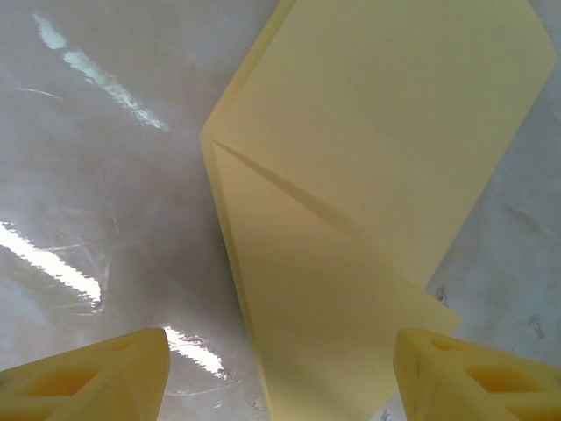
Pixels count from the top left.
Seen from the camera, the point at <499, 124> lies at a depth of 0.129 m.
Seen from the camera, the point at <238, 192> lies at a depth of 0.109 m.
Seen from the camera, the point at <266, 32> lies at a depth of 0.104 m.
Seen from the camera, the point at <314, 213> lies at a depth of 0.116 m.
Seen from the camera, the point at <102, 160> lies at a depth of 0.100 m.
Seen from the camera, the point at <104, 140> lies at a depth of 0.099 m.
